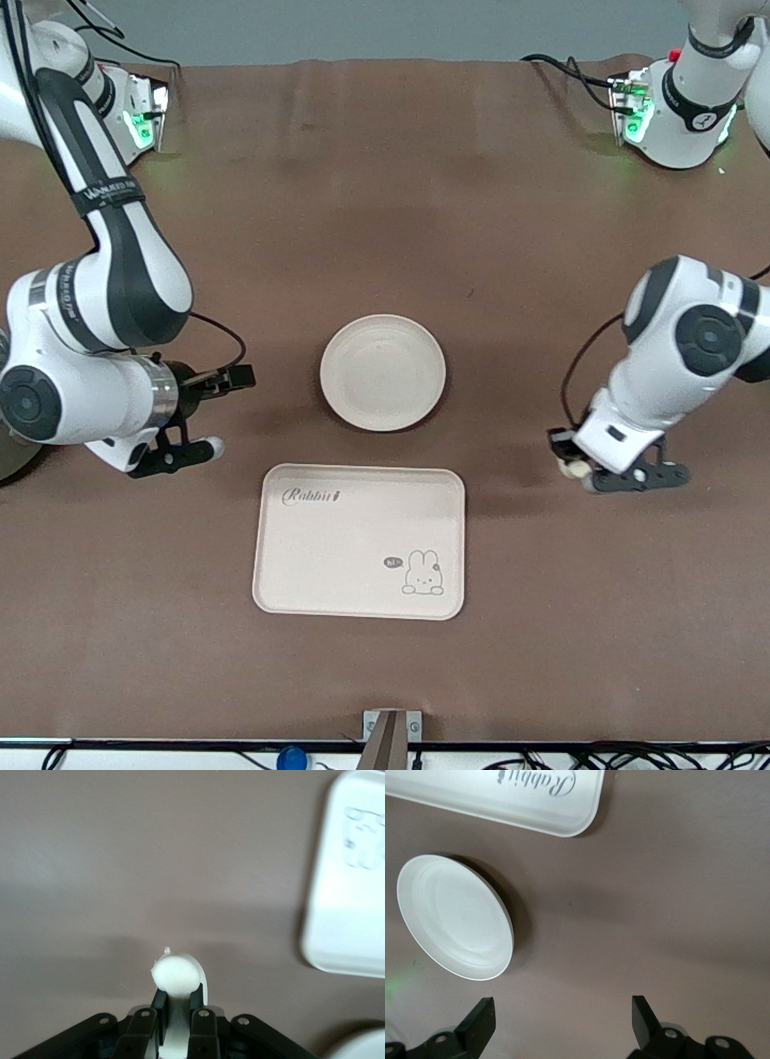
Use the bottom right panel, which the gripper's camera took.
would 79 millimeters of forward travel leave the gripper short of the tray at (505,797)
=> yes
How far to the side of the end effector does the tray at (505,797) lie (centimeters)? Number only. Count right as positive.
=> -6.8
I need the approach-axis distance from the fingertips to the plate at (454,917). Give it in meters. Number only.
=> 0.199
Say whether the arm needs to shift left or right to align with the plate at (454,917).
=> left
